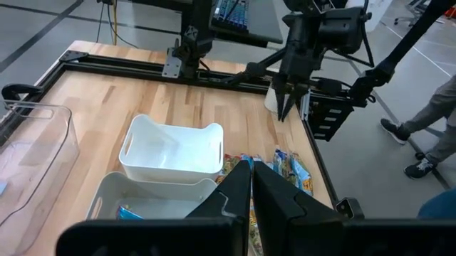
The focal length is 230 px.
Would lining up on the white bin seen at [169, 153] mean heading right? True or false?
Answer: False
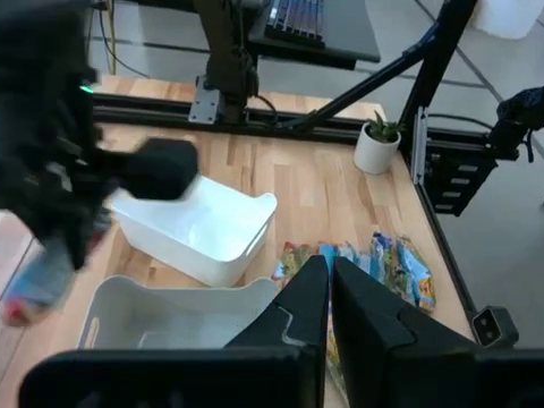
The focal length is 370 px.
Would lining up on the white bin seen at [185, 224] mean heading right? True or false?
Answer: False
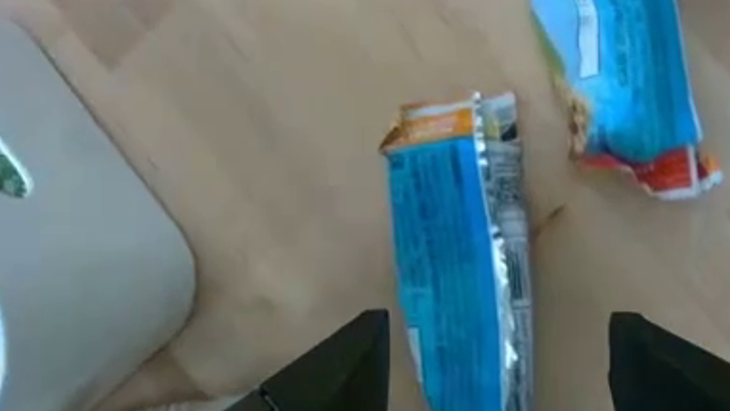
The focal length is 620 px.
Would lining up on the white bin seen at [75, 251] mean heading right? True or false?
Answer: False
